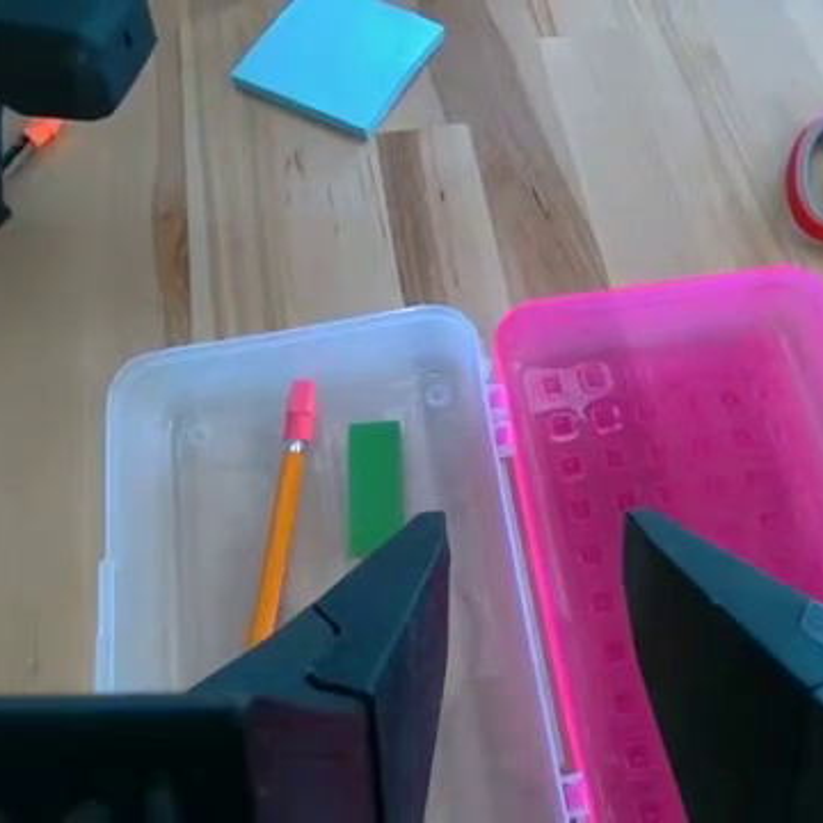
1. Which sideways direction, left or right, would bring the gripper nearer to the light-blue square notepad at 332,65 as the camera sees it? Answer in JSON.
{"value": "left"}
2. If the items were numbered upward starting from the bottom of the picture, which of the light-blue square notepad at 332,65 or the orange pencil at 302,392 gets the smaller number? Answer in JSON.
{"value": "the orange pencil"}
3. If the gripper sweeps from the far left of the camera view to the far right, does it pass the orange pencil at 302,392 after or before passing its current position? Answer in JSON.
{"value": "before"}
